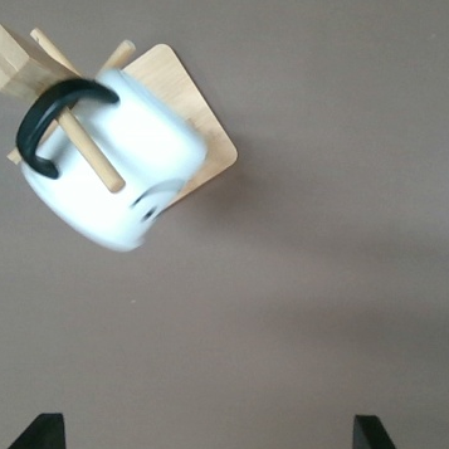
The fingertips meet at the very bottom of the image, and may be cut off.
Need the left-right offset of the black handle near (67, 91) wrt the fingertips. A rough figure will do.
8 centimetres left.

Determine the axial distance between the fingertips and the black handle near (67, 91). A rough figure will do.
11 centimetres.

